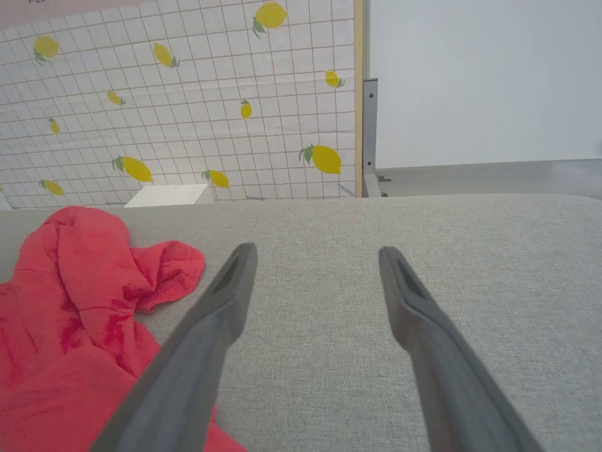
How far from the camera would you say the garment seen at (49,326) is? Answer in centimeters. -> approximately 23.2 cm
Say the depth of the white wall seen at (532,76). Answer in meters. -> approximately 0.856 m
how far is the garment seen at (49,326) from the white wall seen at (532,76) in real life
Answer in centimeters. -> approximately 117.0 cm
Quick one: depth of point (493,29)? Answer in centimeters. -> approximately 80.1 cm
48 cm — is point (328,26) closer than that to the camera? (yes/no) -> no
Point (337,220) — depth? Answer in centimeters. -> approximately 36.4 cm
